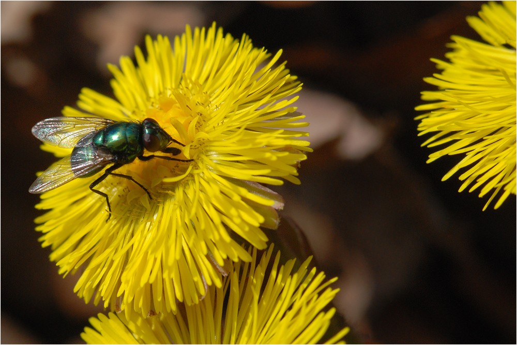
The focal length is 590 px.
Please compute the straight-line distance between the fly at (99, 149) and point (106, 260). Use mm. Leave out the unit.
8
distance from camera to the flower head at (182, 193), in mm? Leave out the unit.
39
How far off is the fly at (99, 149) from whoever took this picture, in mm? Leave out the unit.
41
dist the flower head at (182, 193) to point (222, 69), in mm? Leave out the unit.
10
